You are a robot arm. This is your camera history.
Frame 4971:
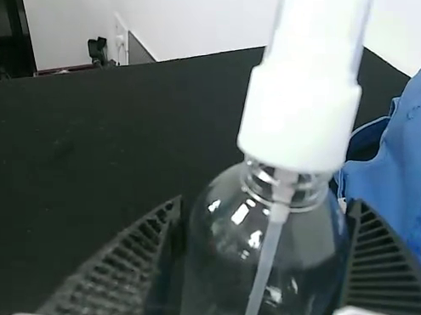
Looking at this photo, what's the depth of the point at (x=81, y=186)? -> 8.5 inches.
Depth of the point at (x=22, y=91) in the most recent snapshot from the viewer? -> 10.9 inches.
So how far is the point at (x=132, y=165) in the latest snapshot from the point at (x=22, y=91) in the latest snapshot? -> 4.4 inches.
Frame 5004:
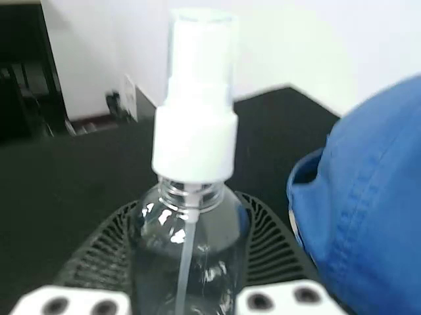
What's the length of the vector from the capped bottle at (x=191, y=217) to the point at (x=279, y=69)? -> 16.6 inches.
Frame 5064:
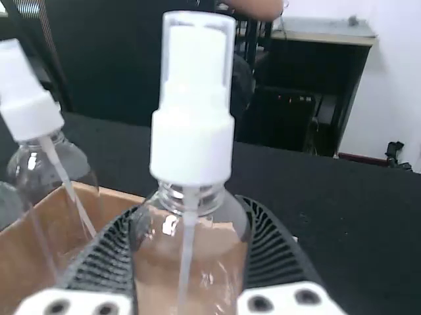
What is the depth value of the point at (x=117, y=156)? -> 12.3 inches.
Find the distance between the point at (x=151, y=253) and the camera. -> 4.0 inches.
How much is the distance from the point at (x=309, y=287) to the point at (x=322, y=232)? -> 6.6 inches.
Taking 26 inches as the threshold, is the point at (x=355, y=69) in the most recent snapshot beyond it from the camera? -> Yep.
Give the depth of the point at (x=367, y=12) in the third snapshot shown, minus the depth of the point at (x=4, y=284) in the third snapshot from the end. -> 54.3 inches.
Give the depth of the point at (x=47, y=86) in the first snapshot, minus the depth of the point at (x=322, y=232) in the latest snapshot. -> 2.0 inches.
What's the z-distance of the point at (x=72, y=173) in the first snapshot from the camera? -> 8.8 inches.
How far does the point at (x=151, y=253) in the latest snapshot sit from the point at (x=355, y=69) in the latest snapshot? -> 68.3 inches.
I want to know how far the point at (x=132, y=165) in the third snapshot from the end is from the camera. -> 8.9 inches.
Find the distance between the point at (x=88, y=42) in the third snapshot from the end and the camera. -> 54.8 inches.
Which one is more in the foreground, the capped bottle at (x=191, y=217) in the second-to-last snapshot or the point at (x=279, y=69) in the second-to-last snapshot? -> The capped bottle at (x=191, y=217) in the second-to-last snapshot.
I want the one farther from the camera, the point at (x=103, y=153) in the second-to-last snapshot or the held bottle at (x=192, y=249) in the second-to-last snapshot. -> The point at (x=103, y=153) in the second-to-last snapshot.
